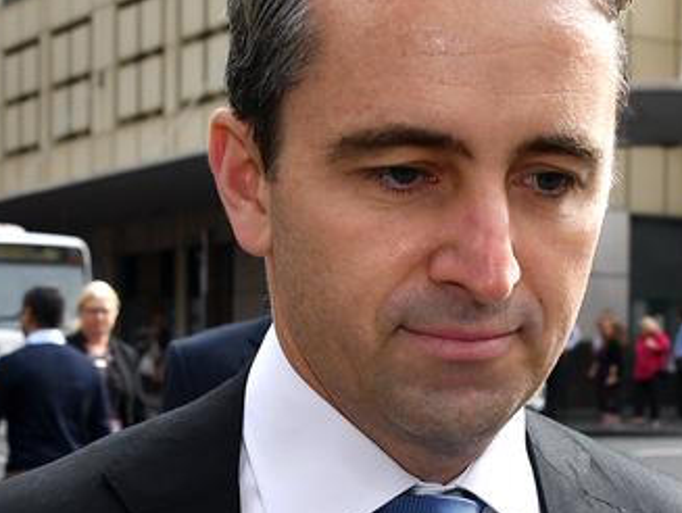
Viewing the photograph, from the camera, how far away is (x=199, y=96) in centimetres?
3177

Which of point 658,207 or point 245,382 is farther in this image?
point 658,207

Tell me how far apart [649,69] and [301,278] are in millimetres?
25135

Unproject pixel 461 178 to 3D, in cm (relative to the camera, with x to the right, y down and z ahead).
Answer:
(11, -7, 141)

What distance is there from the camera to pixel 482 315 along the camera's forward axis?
4.59ft

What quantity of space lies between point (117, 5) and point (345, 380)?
35.1 metres

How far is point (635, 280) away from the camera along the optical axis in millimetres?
27014

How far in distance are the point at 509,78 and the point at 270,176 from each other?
0.26m

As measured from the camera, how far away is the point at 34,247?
22.8 m

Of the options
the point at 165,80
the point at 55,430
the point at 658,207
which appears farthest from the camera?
the point at 165,80

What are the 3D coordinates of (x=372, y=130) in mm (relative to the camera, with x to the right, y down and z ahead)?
(28, -113, 1407)

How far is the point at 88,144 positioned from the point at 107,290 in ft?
94.8

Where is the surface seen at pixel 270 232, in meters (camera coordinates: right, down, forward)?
(-0.07, -0.02, 1.54)

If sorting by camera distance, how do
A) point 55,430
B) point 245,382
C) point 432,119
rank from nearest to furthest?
point 432,119, point 245,382, point 55,430

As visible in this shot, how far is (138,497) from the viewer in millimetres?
1528

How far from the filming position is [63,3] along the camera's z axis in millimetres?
38154

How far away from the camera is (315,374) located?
5.00 ft

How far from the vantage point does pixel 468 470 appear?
1.53m

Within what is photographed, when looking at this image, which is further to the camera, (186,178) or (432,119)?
(186,178)

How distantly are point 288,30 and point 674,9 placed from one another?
84.7ft

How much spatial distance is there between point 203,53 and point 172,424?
30710 millimetres

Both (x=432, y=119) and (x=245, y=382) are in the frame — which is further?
(x=245, y=382)

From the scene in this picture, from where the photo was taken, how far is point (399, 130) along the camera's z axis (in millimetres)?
1398
